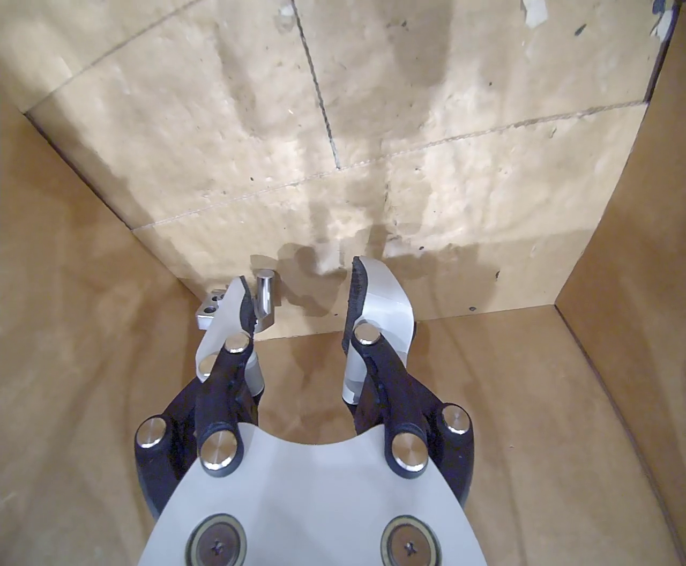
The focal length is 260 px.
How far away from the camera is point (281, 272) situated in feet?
0.474

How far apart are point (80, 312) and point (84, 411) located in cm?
3.9

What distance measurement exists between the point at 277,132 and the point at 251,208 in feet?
0.118

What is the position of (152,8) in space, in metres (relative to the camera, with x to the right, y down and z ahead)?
(-0.052, -0.078, 0.067)

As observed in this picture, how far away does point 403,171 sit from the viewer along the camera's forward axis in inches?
3.92

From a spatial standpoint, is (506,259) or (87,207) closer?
(87,207)

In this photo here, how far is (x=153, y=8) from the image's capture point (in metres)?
0.067

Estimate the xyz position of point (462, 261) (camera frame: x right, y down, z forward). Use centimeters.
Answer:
(6.8, -0.7, 13.2)

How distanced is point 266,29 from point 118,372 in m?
0.144

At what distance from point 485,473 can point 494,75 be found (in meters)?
0.157

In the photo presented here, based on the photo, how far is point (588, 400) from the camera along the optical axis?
0.375 feet

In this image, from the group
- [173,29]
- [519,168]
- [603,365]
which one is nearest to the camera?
[173,29]

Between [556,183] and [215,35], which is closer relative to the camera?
[215,35]

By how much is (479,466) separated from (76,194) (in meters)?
0.216

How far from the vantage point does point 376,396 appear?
0.237ft

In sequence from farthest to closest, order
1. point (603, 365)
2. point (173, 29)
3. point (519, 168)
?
point (603, 365) → point (519, 168) → point (173, 29)

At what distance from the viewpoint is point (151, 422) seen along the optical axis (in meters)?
0.066

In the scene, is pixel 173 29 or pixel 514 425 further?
pixel 514 425

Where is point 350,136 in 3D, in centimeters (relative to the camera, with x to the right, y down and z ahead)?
(0.7, -5.0, 9.2)

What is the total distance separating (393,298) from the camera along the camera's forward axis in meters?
0.097

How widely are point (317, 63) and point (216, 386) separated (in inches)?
3.98

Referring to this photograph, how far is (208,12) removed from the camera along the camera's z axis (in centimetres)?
6.8

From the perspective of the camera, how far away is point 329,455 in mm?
57
